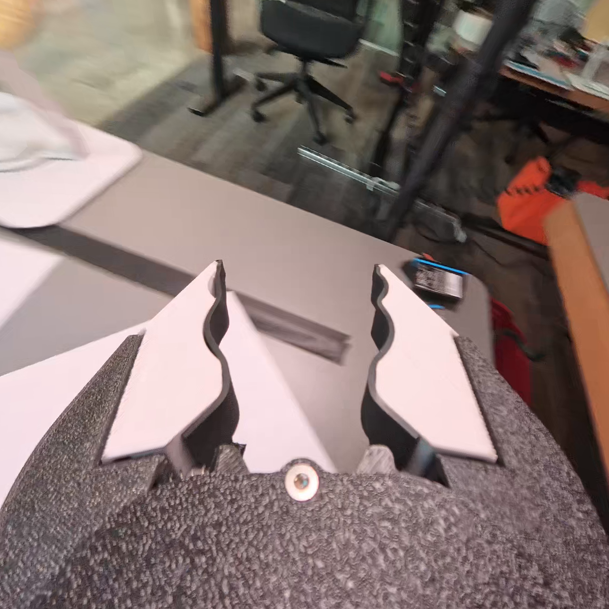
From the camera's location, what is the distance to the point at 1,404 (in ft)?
0.662

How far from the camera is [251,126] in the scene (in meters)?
1.639

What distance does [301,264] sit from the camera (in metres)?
0.316

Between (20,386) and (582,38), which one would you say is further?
(582,38)

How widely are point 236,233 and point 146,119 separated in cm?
164.4

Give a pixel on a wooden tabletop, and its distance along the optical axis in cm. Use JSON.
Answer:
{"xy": [600, 324], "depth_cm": 20.6}

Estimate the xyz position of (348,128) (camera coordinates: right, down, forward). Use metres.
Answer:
(0.285, -1.151, 1.862)

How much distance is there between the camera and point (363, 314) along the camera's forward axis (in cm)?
29.9

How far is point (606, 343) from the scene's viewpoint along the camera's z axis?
19.7 cm

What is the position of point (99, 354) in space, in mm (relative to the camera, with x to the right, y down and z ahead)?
(-163, 39, 230)

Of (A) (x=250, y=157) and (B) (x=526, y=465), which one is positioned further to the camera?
(A) (x=250, y=157)

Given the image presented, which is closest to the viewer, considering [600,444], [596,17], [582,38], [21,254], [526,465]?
[526,465]

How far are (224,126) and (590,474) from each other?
6.188 ft

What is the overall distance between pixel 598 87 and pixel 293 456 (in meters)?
1.599

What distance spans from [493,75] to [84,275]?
1.234 feet

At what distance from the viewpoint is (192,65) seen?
72.97 inches

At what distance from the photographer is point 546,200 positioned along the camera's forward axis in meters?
1.403

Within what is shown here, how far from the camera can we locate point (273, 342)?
26.5 centimetres
